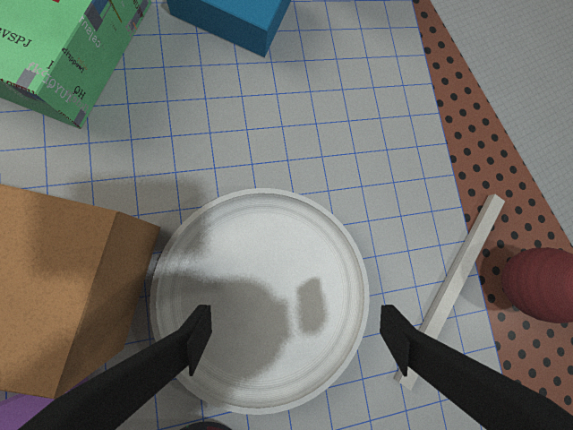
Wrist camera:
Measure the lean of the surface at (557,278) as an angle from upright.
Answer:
51°.
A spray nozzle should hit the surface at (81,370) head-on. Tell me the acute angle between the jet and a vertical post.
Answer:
90°.
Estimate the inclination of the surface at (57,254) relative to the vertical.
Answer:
90°.
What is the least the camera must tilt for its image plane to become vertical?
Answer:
78°.
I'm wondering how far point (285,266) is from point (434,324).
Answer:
108 millimetres.
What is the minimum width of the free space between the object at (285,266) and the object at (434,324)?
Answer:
38 millimetres.
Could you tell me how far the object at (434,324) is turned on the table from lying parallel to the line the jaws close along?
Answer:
56°.
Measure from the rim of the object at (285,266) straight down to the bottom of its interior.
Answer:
9 millimetres.
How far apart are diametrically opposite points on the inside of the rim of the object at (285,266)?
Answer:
125 millimetres.
